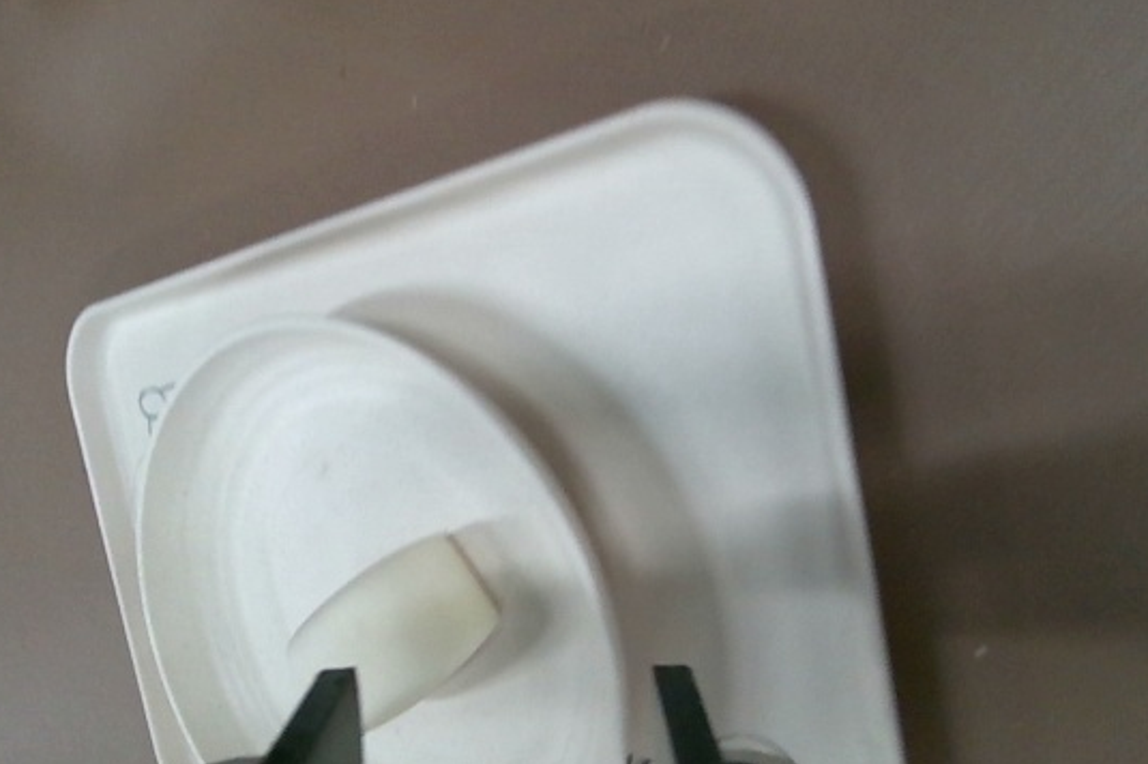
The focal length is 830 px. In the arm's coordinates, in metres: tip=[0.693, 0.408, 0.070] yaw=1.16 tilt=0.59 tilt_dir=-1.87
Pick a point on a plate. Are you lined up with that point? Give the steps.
Plate: pixel (318, 447)
Where the gripper would land: (657, 588)
Error right in the picture ≈ -0.126 m
Error up in the picture ≈ 0.024 m
Picture right, in the arm's axes = (cos(yaw), sin(yaw)) = (cos(1.16), sin(1.16)) = (0.399, 0.917)
Picture up, in the arm's axes = (-sin(yaw), cos(yaw)) = (-0.917, 0.399)
Move = error right × picture right + error up × picture up = -0.126 × (0.399, 0.917) + 0.024 × (-0.917, 0.399) = (-0.072, -0.106) m
Target = tip + move = (0.693, 0.408) + (-0.072, -0.106) = (0.621, 0.302) m
Length of the move = √((-0.072)² + (-0.106)²) = 0.128 m
Lined up (within 0.02 m)? 0.128 ≥ 0.02, so no
